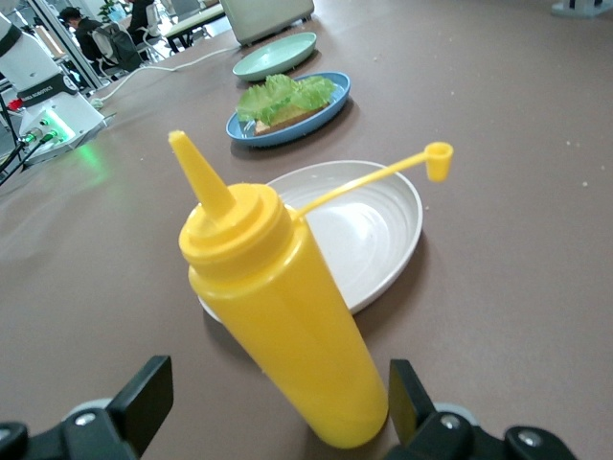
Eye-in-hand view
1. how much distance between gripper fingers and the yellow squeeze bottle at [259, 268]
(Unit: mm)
It's 69 mm.
